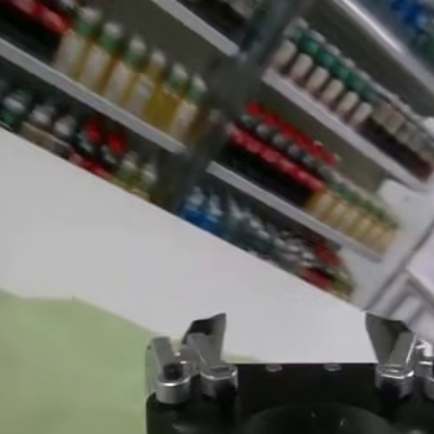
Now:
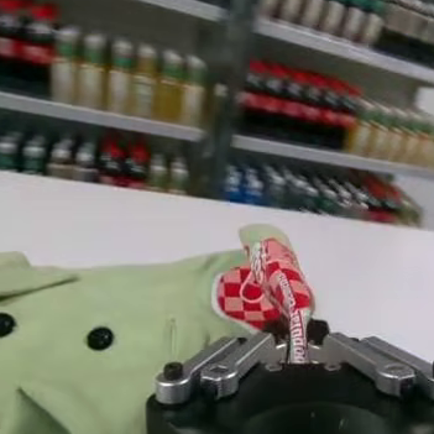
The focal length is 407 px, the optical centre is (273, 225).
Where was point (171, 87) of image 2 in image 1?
[169, 97]
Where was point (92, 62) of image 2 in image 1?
[103, 47]
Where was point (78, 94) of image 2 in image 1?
[80, 71]
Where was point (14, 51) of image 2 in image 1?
[32, 9]
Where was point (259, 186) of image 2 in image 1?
[217, 213]
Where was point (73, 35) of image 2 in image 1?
[95, 17]
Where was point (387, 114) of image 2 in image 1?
[351, 191]
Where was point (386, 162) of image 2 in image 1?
[338, 232]
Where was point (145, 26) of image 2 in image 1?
[165, 35]
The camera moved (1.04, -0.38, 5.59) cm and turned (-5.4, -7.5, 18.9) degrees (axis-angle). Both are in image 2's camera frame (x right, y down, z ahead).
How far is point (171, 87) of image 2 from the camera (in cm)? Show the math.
In image 1: (169, 97)
Lens distortion: small
Without the rotation = (169, 97) rotated by (5.4, 7.5, -18.9) degrees = (179, 91)
Shift in x = 179 − 171 = 8 px, too small to triangulate
Depth by eye ≈ 117.5 cm
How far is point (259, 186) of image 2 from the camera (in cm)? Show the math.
In image 1: (217, 213)
Lens distortion: small
Without the rotation = (217, 213) rotated by (5.4, 7.5, -18.9) degrees = (262, 185)
Shift in x = 262 − 259 = 3 px, too small to triangulate
Depth by eye ≈ 136.4 cm
